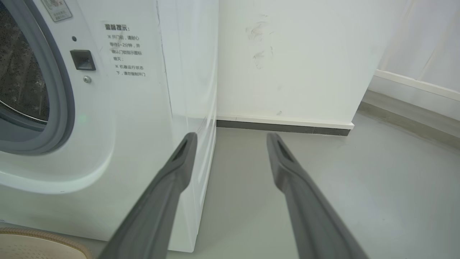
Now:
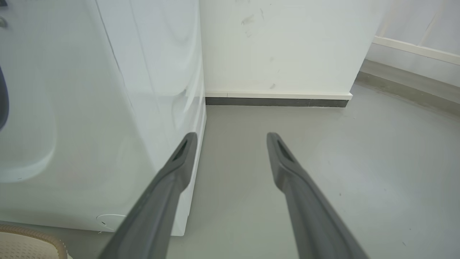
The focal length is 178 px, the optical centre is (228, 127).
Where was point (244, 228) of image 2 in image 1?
[249, 249]
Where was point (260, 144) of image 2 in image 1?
[266, 167]
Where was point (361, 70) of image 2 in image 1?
[363, 101]
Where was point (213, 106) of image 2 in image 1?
[223, 128]
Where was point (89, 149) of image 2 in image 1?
[133, 169]
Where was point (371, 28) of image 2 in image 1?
[371, 67]
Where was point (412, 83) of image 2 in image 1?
[412, 115]
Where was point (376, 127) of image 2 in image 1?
[377, 157]
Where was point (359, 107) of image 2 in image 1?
[361, 136]
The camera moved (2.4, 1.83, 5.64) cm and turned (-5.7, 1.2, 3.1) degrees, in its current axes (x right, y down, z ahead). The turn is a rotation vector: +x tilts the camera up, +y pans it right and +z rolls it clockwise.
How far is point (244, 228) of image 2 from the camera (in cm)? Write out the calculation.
In image 1: (249, 249)
Lens distortion: small
With the camera's turn undone = (249, 249) rotated by (5.7, -1.2, -3.1) degrees = (250, 223)
Disparity in x = 250 - 244 = 6 px, too small to triangulate
Estimated depth: about 45.4 cm
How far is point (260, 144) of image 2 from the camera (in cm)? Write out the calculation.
In image 1: (266, 167)
Lens distortion: small
With the camera's turn undone = (266, 167) rotated by (5.7, -1.2, -3.1) degrees = (263, 147)
Disparity in x = 263 - 260 = 3 px, too small to triangulate
Estimated depth: about 69.2 cm
